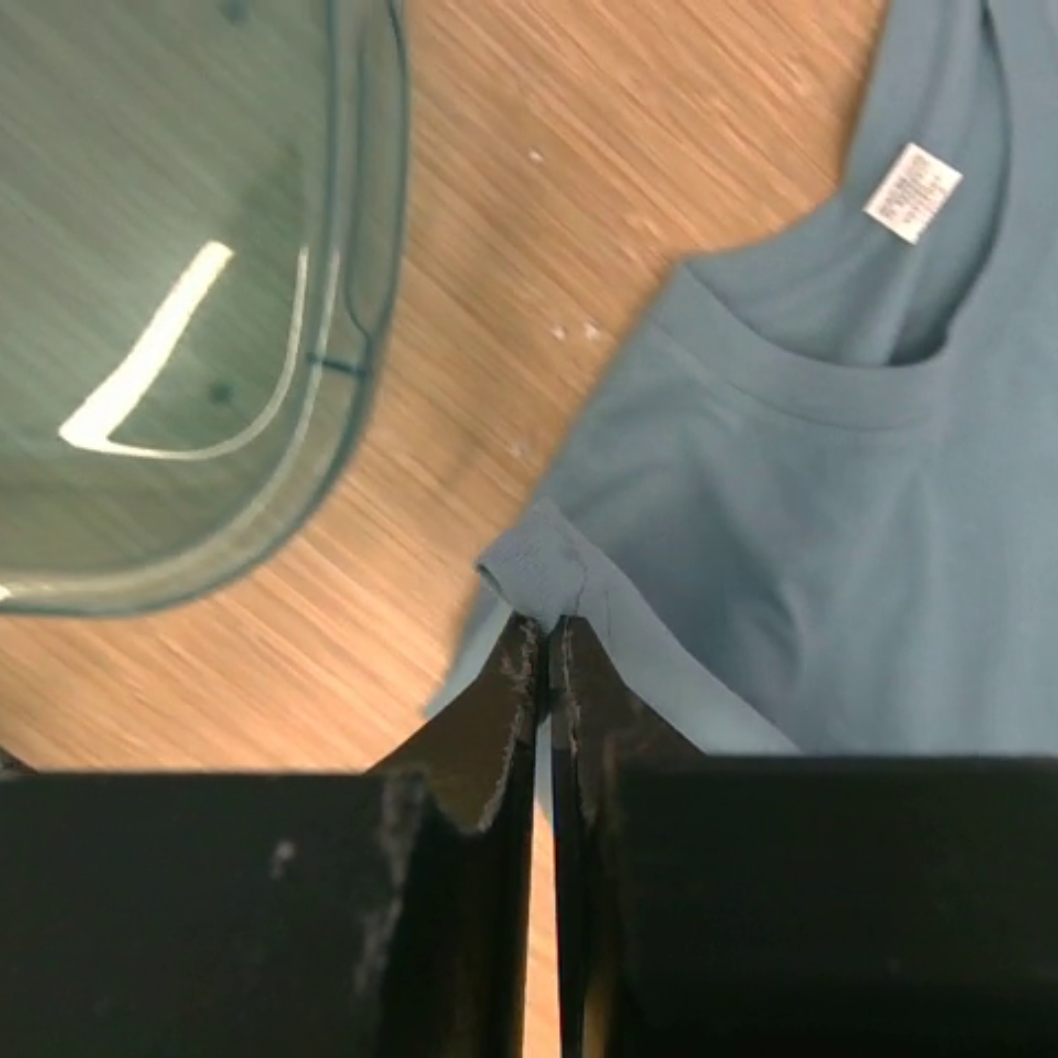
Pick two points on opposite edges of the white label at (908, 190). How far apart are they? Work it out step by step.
Physical span ≈ 2.1 cm
Edges: (886, 175), (939, 211)
Span in pixels = √((939 - 886)² + (211 - 175)²) = 64 px
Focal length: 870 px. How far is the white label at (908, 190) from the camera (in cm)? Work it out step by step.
Distance from the camera = focal length × physical span / span in pixels = 870 × 2.1 / 64 = 28.5 cm
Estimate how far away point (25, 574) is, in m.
0.237
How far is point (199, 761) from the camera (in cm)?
33.2
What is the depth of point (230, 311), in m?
0.304
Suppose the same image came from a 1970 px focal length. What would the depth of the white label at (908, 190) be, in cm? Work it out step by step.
Distance from the camera = focal length × physical span / span in pixels = 1970 × 2.1 / 64 = 64.6 cm
